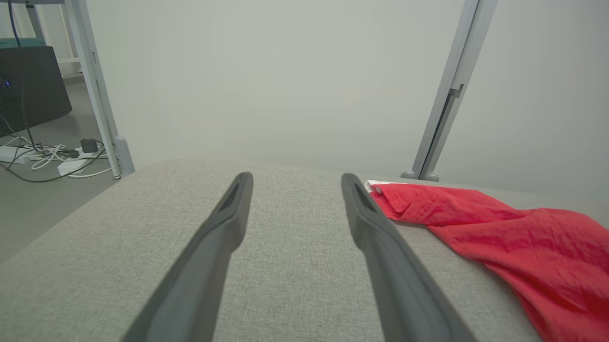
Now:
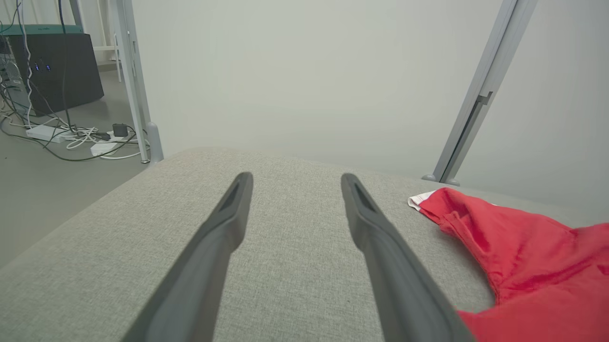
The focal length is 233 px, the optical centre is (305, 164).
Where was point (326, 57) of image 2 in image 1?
[296, 58]
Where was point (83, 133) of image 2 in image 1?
[49, 152]
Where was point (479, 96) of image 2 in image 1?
[451, 89]
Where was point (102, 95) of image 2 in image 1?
[69, 109]
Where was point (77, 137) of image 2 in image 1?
[43, 157]
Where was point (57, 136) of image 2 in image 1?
[21, 156]
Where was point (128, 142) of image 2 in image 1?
[98, 158]
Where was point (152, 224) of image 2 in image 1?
[106, 252]
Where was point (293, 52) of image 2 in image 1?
[262, 54]
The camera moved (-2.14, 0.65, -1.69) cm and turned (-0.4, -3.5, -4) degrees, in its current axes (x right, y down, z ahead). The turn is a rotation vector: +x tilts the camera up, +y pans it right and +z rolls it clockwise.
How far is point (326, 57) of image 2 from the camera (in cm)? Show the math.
Same point in image 1: (296, 58)
Lens distortion: small
Without the rotation = (296, 58) rotated by (0.4, 3.5, 4) degrees = (318, 56)
Shift in x = 318 - 326 = -8 px, too small to triangulate
Estimated depth ≈ 60.8 cm
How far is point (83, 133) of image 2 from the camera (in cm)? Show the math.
Same point in image 1: (49, 152)
Lens distortion: too large to triangulate
Estimated depth ≈ 108.8 cm
